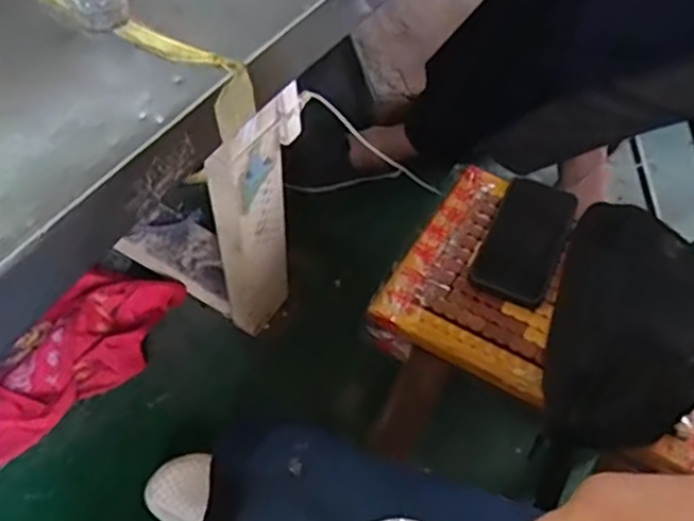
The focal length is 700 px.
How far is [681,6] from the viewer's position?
1048 millimetres

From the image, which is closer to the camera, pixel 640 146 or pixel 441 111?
pixel 441 111

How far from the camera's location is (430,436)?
3.002 feet

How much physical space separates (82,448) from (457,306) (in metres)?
0.678

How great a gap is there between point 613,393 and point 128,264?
36.41 inches

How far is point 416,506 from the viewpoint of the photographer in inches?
19.92

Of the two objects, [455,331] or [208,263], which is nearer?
[455,331]

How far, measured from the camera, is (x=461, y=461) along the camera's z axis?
2.991 ft

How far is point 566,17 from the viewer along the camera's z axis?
1140 mm

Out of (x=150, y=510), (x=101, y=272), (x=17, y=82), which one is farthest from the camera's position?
(x=101, y=272)

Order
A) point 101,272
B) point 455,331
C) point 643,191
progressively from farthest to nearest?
point 643,191 → point 101,272 → point 455,331

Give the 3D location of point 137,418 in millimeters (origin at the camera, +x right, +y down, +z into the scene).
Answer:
(-335, 253, 1124)

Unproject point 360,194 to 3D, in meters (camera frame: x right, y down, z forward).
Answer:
(0.026, -0.126, 1.328)

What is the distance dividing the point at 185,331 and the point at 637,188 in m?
0.978

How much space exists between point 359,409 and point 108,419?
1.384 feet

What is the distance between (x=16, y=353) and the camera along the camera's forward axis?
3.755 feet

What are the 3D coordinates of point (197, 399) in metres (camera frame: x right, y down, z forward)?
(-0.250, 0.231, 1.169)

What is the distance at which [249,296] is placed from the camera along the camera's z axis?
3.508ft

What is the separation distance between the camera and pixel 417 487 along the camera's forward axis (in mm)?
541

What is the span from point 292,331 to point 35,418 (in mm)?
438

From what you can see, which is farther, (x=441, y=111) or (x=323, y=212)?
(x=323, y=212)

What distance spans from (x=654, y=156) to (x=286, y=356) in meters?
0.835

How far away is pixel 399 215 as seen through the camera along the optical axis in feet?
4.346
